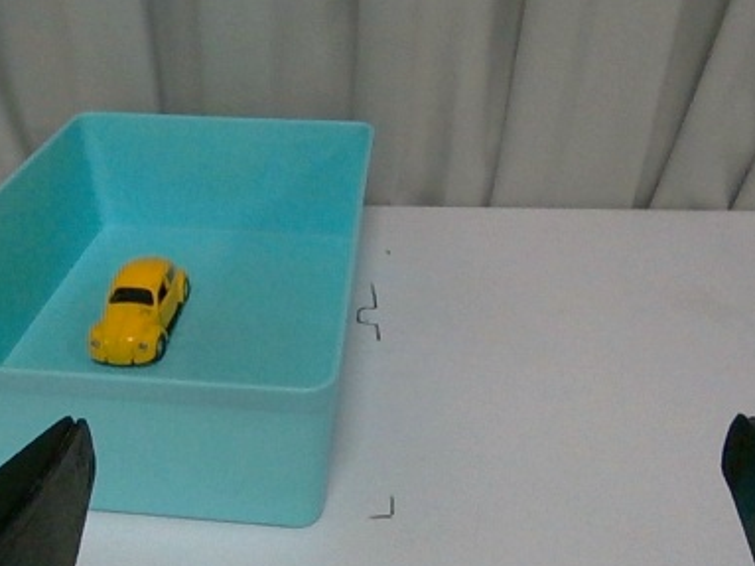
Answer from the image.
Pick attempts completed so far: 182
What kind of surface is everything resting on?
It's a flat white surface, like a tabletop, with a pale curtain behind it.
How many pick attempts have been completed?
182 pick attempts
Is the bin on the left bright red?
No, it's turquoise.
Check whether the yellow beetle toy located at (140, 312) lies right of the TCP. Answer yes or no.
no
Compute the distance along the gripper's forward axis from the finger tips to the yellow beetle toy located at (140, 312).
33.0 cm
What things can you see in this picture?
I can see a toy car in a turquoise bin, a pale curtain, some dark marks on a white surface, and dark gripper fingers at the edges.
